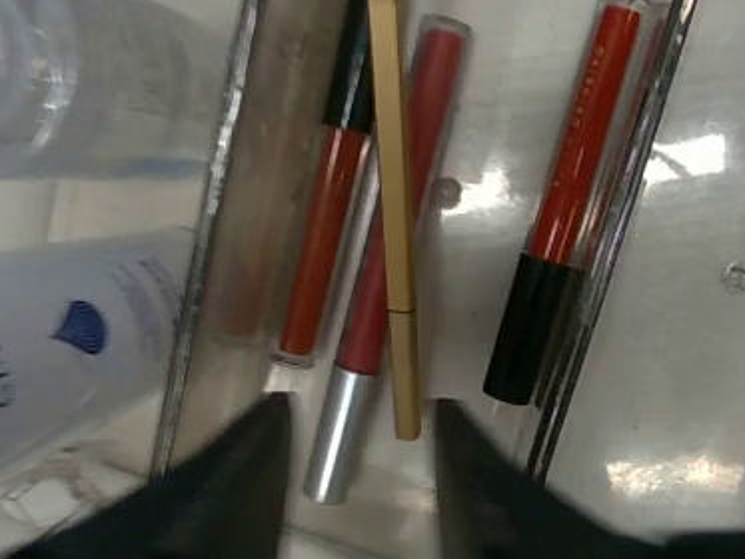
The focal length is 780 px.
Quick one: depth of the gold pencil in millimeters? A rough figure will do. That's 210 millimeters.
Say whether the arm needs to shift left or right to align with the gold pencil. Going by the photo, right.
